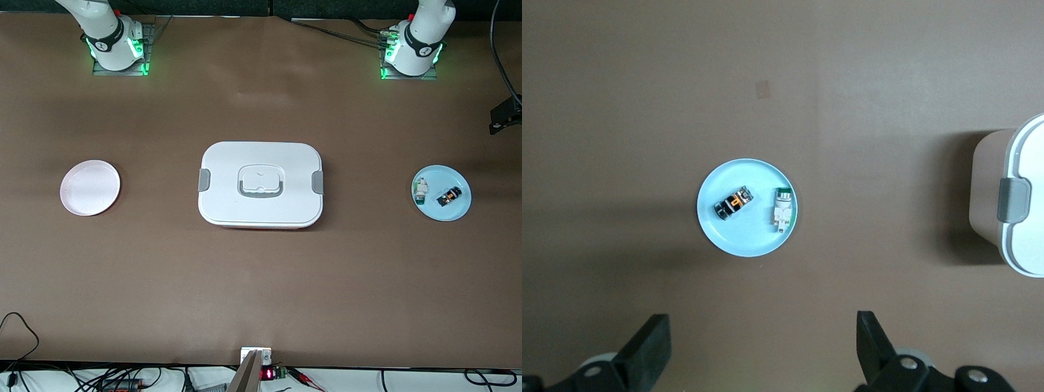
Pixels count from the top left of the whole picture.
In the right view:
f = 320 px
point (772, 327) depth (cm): 64.3
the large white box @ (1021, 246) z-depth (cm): 44.8
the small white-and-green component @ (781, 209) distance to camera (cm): 56.7
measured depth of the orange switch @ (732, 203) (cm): 56.3
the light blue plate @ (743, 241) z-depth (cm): 60.9
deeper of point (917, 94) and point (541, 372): point (541, 372)
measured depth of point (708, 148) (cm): 58.2
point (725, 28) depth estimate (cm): 54.5
